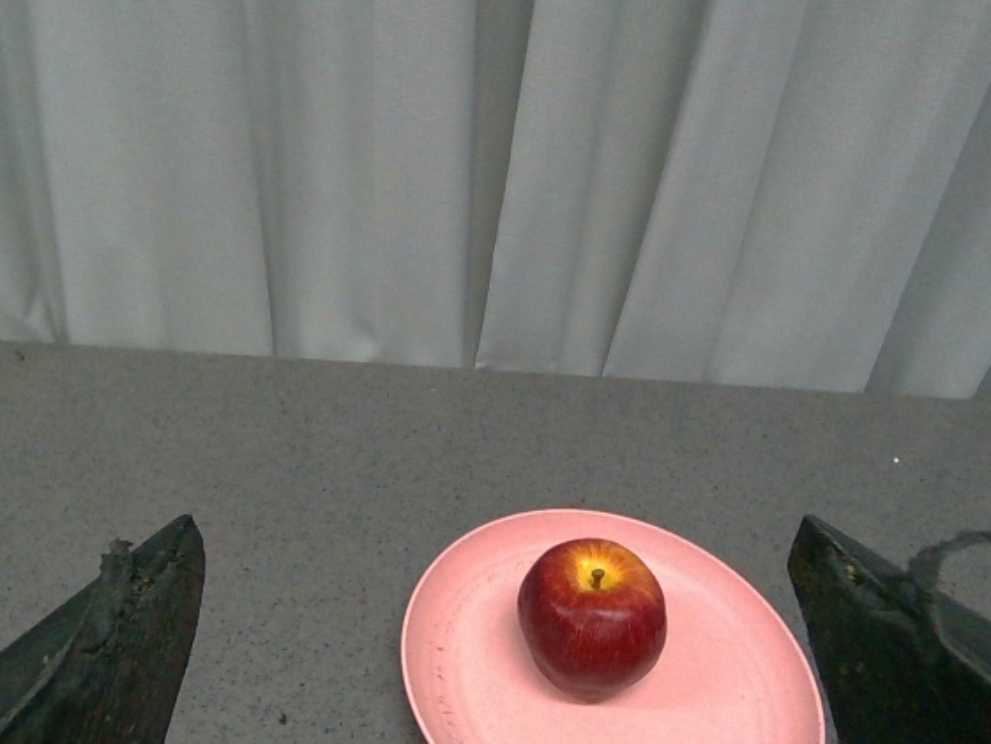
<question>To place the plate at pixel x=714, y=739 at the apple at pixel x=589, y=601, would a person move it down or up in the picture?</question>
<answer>Up</answer>
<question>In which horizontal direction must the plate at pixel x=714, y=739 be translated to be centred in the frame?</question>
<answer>Left</answer>
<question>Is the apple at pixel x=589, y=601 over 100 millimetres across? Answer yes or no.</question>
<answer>No</answer>
